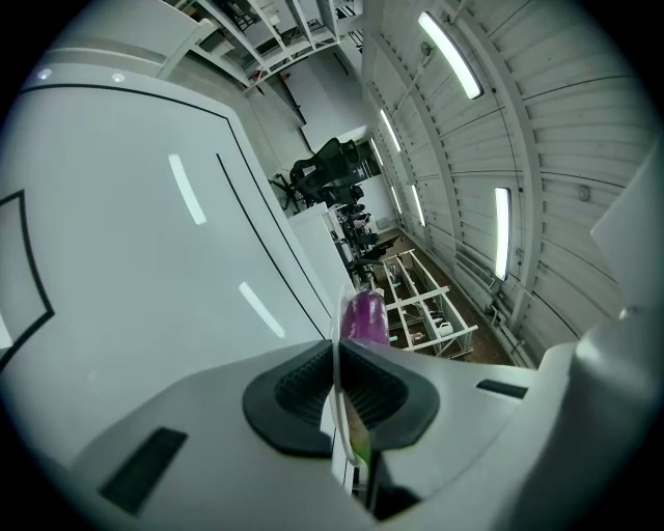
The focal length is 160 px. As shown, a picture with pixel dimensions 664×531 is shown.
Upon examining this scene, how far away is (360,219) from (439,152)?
303.0 centimetres

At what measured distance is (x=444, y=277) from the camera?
3352 mm

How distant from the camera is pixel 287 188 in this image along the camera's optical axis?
2.02m

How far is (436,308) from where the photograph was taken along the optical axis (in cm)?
259.0

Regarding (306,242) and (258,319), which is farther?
(306,242)

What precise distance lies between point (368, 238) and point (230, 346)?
380.1cm

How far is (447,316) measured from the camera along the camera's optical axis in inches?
88.70

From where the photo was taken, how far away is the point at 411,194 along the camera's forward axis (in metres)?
4.21

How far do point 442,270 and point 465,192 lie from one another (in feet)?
6.72

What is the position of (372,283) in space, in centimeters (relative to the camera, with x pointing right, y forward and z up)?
(98.6, 373.8, -45.6)

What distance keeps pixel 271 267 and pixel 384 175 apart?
5.04 meters

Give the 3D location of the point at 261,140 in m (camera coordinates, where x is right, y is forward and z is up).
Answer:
(-1.087, 1.919, 1.925)

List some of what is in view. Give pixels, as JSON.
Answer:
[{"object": "eggplant", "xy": [363, 316]}]

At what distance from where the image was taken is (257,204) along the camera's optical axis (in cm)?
25.3

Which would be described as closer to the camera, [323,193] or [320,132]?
[323,193]

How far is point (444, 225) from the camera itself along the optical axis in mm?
3475

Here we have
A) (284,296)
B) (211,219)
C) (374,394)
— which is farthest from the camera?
(284,296)

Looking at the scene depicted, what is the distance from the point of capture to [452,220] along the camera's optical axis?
2732mm
